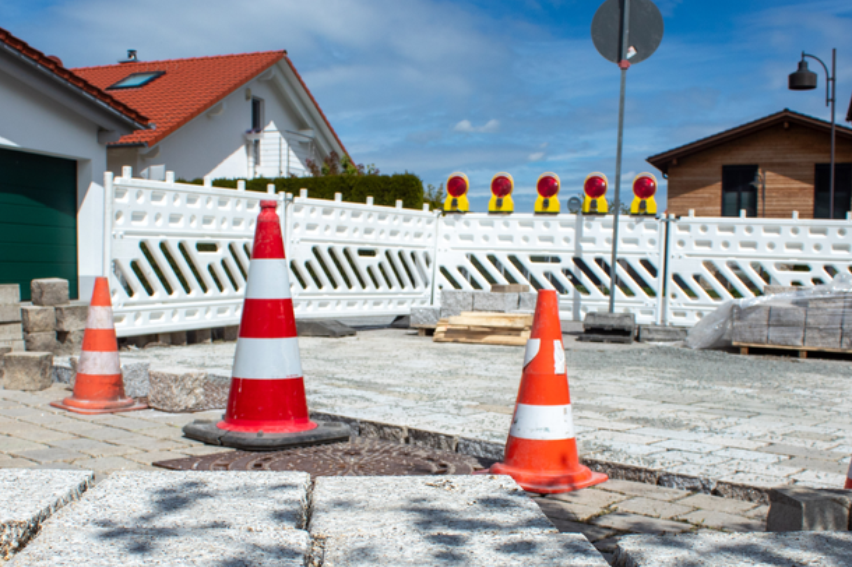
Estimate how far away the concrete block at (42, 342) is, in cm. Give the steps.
Opposite edges: (24, 342), (57, 342)
Real span ≈ 32.9 cm
Apparent span = 57 - 24 = 33 px
Focal length ≈ 830 px
Depth = focal length · real span / apparent span = 830 · 32.9 / 33 = 827.5 cm
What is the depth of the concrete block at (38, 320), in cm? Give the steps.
Opposite edges: (21, 319), (55, 319)
Real span ≈ 33.7 cm
Apparent span = 55 - 21 = 34 px
Depth = focal length · real span / apparent span = 830 · 33.7 / 34 = 822.7 cm
